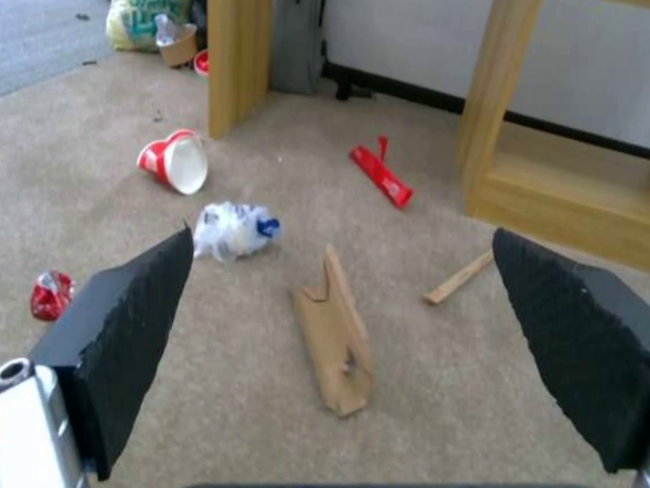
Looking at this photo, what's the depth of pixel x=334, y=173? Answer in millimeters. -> Approximately 949 millimeters
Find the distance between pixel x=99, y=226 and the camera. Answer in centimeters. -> Approximately 66.9 centimeters
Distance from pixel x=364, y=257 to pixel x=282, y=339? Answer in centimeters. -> Approximately 23.9 centimeters
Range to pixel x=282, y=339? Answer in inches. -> Approximately 22.3 inches
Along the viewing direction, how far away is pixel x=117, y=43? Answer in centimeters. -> Approximately 133.2 centimeters
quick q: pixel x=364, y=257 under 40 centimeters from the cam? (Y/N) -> N
